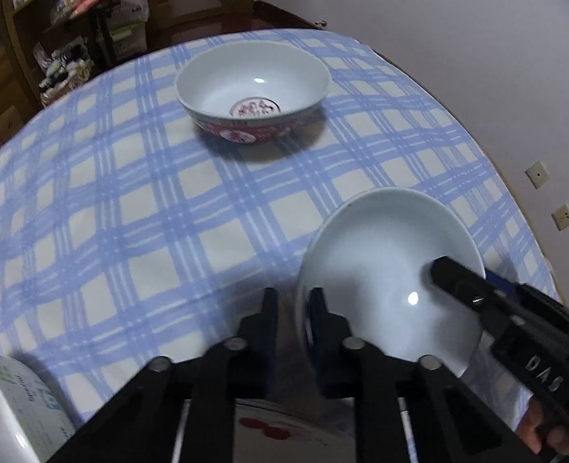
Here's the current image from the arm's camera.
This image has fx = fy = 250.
Prompt: Could you estimate how far the point at (200, 117) is from the camera? Answer in cm. Use a full sentence.
Response: The point at (200, 117) is at a depth of 13.6 centimeters.

Prompt: Could you estimate how far the point at (291, 264) is from the camera? Answer in cm. Use a full sentence.
Response: The point at (291, 264) is at a depth of 15.1 centimeters.

Prompt: Could you estimate how far the point at (314, 446) is from the camera? Answer in cm. Use a full sentence.
Response: The point at (314, 446) is at a depth of 9.5 centimeters.

Prompt: Could you estimate how far the point at (376, 93) is from the camera? Answer in cm. Use a full sentence.
Response: The point at (376, 93) is at a depth of 24.2 centimeters.

Prompt: Could you estimate how far the point at (457, 138) is from the camera? Answer in cm. Use a full sentence.
Response: The point at (457, 138) is at a depth of 24.8 centimeters.

Prompt: Could you estimate how far the point at (281, 151) is from the camera? Answer in cm. Use a full sentence.
Response: The point at (281, 151) is at a depth of 18.3 centimeters.

Prompt: What is the distance between the camera and the point at (182, 350)? Answer in cm. Use a full sentence.
Response: The camera depth at the point at (182, 350) is 12.0 centimeters.

